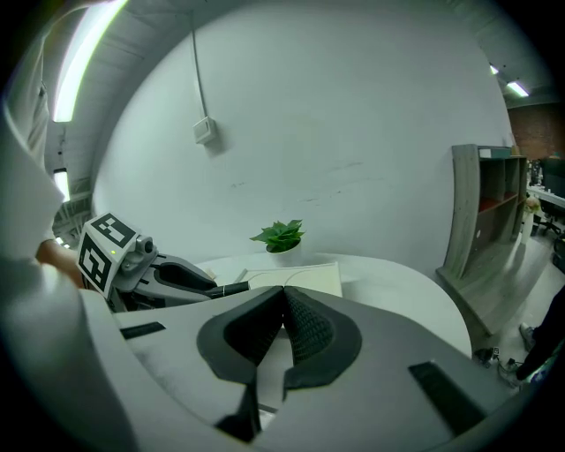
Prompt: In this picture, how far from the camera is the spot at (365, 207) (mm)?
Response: around 451 mm

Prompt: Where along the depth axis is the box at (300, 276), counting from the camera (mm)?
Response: around 270 mm

